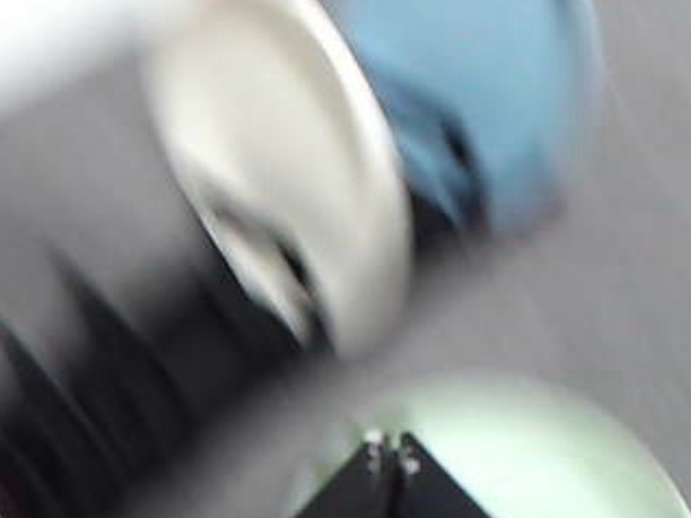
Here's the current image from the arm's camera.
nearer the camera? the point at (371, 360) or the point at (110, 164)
The point at (371, 360)

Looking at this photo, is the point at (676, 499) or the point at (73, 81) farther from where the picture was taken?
The point at (73, 81)

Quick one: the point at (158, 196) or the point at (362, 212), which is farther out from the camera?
The point at (158, 196)

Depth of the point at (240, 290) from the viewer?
Approximately 61.8 centimeters

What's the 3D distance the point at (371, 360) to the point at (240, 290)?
Approximately 9.4 centimeters

